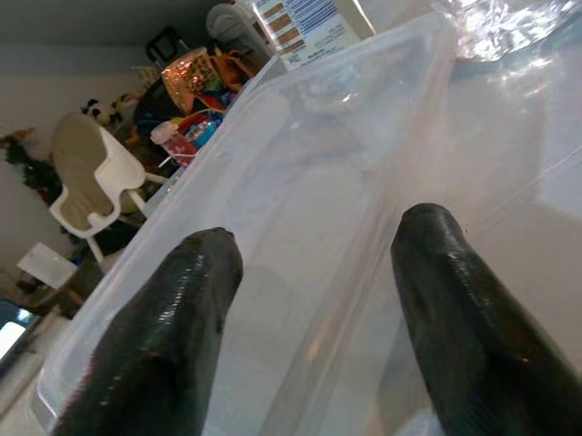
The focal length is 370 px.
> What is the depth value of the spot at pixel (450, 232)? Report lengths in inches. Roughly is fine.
The depth is 3 inches.
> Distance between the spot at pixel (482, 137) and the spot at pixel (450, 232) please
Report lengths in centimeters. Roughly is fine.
Approximately 10 centimeters.
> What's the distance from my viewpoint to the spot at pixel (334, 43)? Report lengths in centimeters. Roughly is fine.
Roughly 21 centimeters.
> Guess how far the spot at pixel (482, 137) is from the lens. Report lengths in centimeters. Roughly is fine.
Close to 16 centimeters.
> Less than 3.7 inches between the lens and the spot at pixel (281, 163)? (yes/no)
no
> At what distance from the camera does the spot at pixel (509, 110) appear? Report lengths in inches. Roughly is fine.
About 6 inches from the camera.
